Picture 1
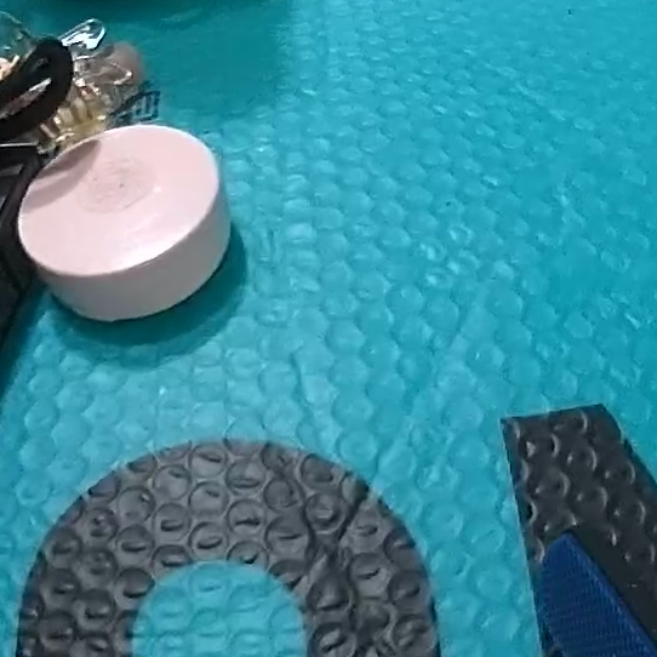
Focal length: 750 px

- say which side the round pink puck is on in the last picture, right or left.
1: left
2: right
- 1
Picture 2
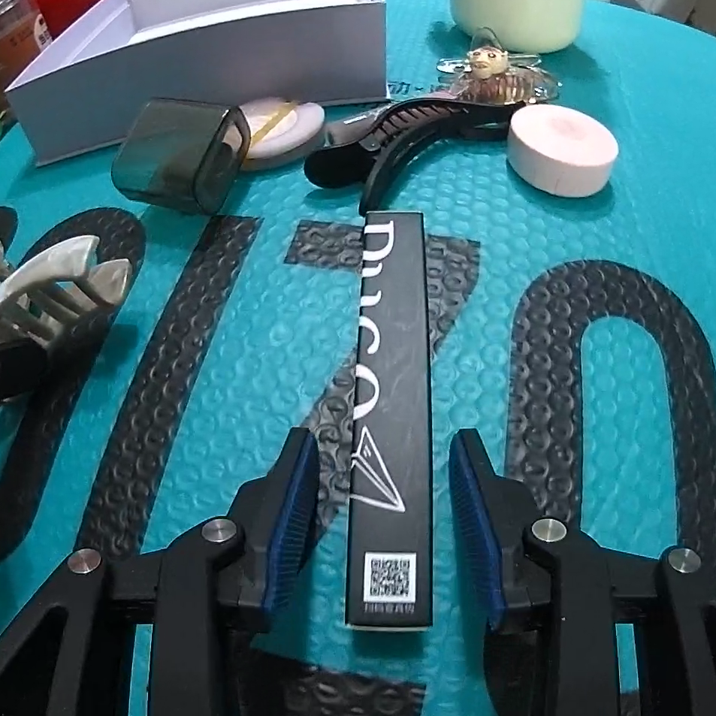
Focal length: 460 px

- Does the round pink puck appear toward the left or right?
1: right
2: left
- 1
